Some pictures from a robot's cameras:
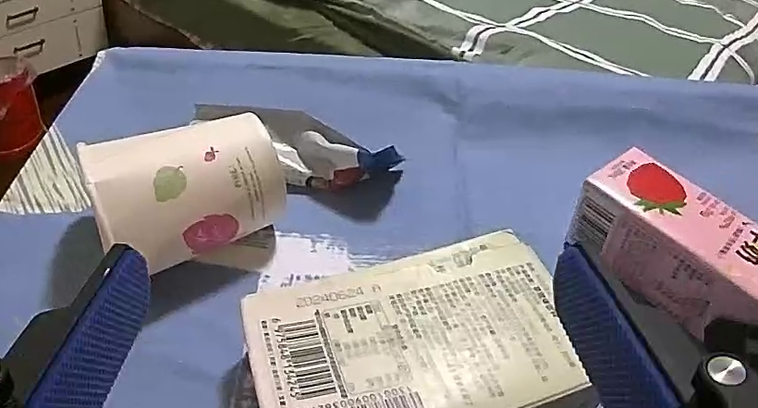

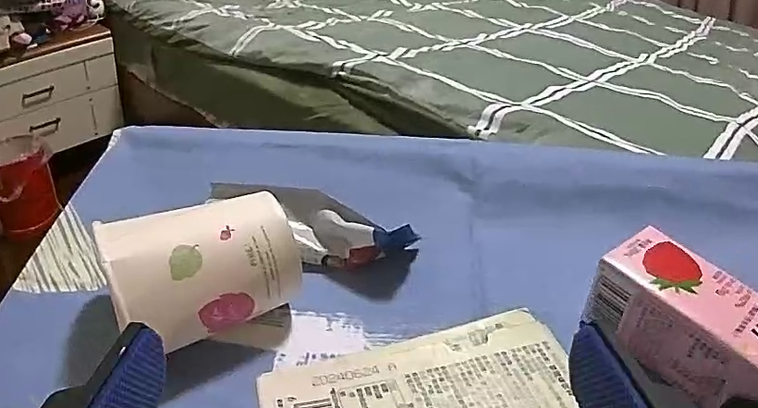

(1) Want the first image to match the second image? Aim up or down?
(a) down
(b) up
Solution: b
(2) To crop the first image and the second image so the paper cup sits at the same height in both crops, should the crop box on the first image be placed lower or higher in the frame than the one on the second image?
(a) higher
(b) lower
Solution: a
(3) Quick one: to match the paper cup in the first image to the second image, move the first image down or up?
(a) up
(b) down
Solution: b
